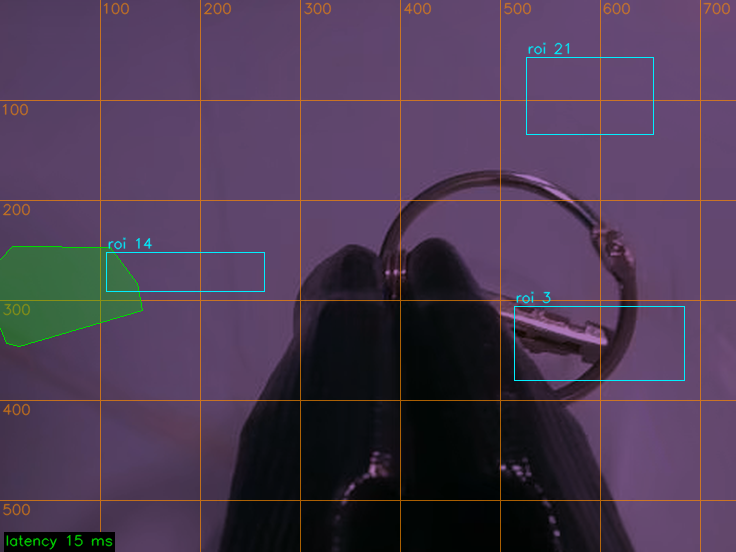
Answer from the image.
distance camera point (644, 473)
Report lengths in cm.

11.7 cm.

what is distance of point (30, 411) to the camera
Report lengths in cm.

It's about 11.8 cm away.

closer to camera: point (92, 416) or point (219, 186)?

That would be point (92, 416).

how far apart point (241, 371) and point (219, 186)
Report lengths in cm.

6.7 cm

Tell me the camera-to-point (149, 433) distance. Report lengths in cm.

Roughly 11.7 cm.

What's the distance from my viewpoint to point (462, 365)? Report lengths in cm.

Somewhere near 6.8 cm.

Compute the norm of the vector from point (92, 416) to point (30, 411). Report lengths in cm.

approx 1.2 cm

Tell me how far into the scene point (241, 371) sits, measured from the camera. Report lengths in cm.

Roughly 12.9 cm.

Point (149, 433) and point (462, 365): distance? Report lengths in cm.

About 7.3 cm apart.

